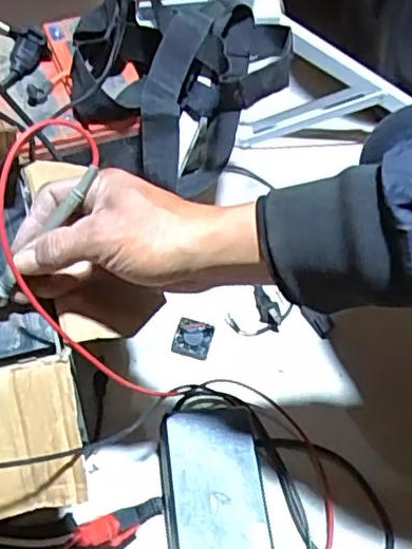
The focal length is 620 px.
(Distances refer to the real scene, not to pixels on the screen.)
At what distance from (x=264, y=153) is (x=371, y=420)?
0.37m

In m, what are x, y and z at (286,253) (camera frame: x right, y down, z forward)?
(0.046, -0.012, 0.361)

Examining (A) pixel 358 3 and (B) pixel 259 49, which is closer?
(B) pixel 259 49

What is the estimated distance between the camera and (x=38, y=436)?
40.0 cm

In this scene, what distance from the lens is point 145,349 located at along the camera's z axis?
643mm

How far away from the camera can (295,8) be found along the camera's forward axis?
34.30 inches

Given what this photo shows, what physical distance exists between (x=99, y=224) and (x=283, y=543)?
0.35m

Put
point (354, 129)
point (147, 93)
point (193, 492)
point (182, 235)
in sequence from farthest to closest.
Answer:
point (354, 129) > point (147, 93) > point (193, 492) > point (182, 235)

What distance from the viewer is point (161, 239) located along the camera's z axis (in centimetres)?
37.4

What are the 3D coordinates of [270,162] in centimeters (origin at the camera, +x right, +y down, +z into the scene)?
(8.6, -15.1, 83.8)

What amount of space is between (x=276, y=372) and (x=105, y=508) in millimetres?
219

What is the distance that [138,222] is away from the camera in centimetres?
37.3

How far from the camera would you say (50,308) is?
0.43m

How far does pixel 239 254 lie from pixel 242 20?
350 mm

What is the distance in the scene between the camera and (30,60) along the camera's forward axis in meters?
0.60

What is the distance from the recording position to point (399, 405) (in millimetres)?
645

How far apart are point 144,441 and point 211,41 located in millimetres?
400

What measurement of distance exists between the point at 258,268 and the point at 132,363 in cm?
29.4

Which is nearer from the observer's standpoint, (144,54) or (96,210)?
(96,210)

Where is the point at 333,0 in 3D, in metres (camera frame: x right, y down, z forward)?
(0.178, -0.386, 0.888)

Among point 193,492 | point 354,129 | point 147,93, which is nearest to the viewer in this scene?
point 193,492

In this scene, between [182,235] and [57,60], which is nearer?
[182,235]

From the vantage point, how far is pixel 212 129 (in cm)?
67.7
